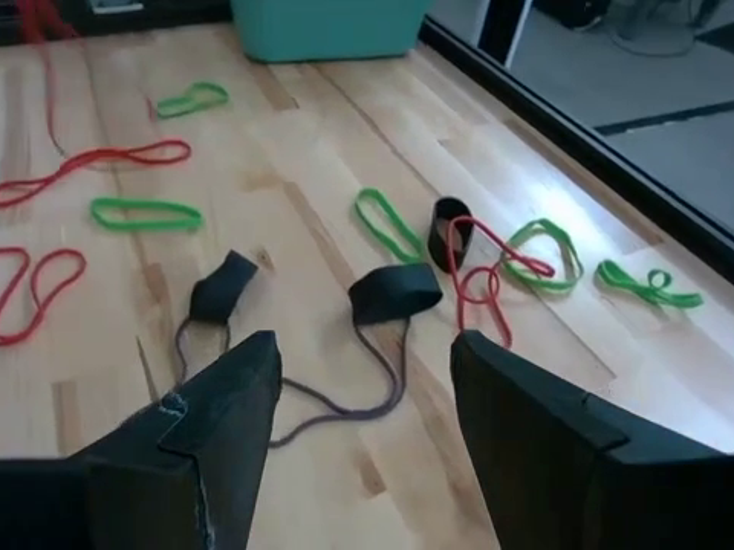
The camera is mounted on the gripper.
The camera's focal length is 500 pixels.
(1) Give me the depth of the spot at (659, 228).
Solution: 37.1 centimetres
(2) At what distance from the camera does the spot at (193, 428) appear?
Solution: 6.2 centimetres
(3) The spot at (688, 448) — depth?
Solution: 6.4 centimetres
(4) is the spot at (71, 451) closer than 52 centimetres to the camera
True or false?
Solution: true
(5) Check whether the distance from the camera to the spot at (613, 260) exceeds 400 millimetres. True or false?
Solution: false
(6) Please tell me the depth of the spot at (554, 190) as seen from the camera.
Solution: 38.9 centimetres
